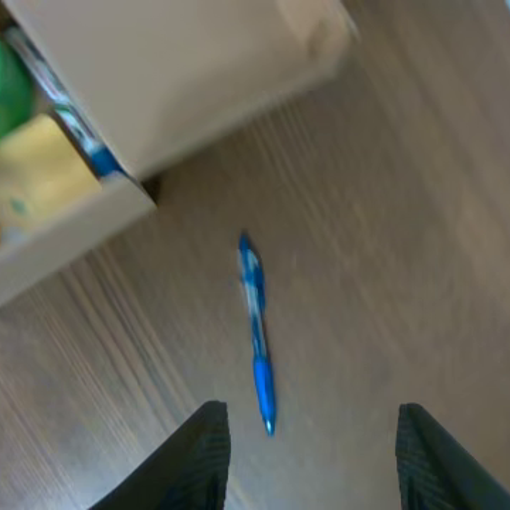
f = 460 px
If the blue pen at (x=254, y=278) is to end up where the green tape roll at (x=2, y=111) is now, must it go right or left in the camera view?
left
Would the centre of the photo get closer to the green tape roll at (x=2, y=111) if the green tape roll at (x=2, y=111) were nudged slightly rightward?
yes
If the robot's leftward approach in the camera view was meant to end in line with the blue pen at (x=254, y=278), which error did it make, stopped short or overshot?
stopped short
